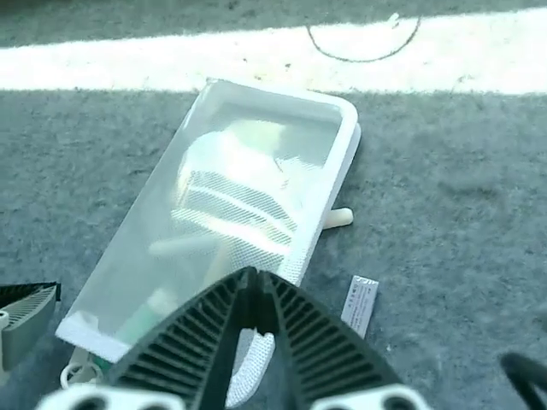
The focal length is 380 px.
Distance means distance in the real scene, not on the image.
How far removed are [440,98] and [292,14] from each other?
150 mm

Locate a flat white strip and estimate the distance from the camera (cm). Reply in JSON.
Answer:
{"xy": [360, 307], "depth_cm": 22.1}

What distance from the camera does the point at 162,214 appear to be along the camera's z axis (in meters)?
0.280

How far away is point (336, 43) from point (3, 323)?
0.294 meters

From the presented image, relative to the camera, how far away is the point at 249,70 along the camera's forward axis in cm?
32.2

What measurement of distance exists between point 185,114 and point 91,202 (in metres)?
0.101

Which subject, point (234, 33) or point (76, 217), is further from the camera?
point (234, 33)

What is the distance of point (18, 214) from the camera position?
1.005 ft

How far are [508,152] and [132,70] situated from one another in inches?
12.25

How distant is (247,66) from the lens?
32.4 cm

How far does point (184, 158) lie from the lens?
296mm

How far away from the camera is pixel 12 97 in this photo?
0.362m

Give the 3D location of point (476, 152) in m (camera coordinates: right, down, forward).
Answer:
(0.129, -0.035, 0.258)

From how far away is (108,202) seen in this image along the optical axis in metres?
0.295

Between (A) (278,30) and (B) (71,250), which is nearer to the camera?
(B) (71,250)

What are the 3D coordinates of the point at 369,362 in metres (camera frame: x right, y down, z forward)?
(0.019, 0.035, 0.086)

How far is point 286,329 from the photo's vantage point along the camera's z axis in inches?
3.87

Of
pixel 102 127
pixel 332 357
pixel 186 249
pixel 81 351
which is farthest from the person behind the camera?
pixel 102 127
